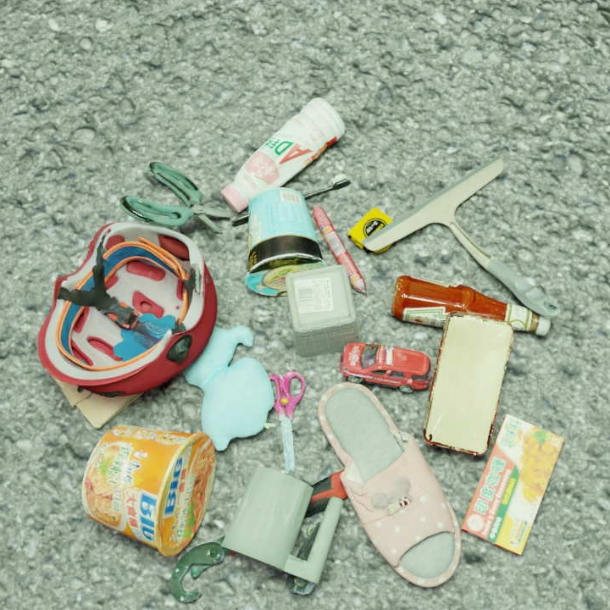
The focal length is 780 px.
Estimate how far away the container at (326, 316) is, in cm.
100.7
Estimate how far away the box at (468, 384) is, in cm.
96.0
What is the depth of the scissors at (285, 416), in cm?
101.9
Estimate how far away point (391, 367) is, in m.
0.984
